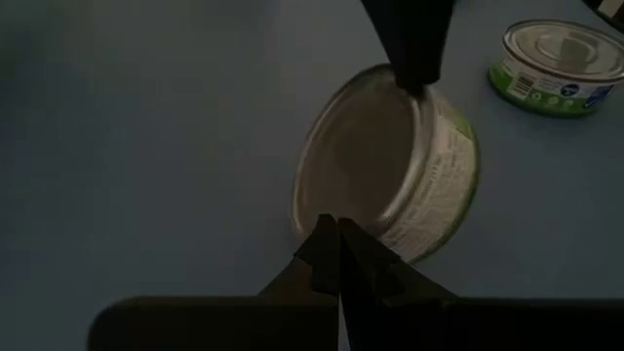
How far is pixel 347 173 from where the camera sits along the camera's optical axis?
128mm

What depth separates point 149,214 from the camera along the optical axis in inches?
7.19

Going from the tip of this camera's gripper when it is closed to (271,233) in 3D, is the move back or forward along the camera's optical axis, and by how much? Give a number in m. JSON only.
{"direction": "forward", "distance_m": 0.064}

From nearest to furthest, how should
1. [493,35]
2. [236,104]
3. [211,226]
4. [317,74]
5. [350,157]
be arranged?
1. [350,157]
2. [211,226]
3. [236,104]
4. [317,74]
5. [493,35]

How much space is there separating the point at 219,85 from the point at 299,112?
0.076m

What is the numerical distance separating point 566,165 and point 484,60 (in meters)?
0.121

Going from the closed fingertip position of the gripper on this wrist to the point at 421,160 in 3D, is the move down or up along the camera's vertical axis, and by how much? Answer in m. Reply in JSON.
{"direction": "up", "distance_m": 0.025}

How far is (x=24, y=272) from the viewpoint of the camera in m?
0.161

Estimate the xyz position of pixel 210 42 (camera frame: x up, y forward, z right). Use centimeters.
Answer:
(13.1, 30.3, -10.0)

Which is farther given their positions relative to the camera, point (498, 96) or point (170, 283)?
point (498, 96)

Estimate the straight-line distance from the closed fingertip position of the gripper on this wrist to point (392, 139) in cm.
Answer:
3.8

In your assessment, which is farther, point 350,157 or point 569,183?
point 569,183

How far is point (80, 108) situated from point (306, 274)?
265 millimetres

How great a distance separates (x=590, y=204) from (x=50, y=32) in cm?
48.3

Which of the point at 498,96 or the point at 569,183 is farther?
the point at 498,96

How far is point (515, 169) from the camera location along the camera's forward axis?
19.9 centimetres

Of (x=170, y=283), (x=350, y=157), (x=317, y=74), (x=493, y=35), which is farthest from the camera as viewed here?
(x=493, y=35)

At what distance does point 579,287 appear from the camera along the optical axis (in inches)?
5.99

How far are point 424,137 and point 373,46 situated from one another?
0.717ft

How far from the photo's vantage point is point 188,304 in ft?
0.114

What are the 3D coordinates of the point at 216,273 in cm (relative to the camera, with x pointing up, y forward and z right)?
(-4.8, 16.0, -4.9)

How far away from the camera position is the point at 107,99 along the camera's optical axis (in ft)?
0.820

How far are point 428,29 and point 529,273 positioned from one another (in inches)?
5.19

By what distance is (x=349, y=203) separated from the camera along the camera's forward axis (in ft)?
0.397

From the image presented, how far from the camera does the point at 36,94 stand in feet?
0.843

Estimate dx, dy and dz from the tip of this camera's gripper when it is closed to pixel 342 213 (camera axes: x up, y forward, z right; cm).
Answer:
(0.6, 1.2, 0.1)

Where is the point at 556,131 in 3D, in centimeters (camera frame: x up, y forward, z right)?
(3.3, 21.9, 17.0)
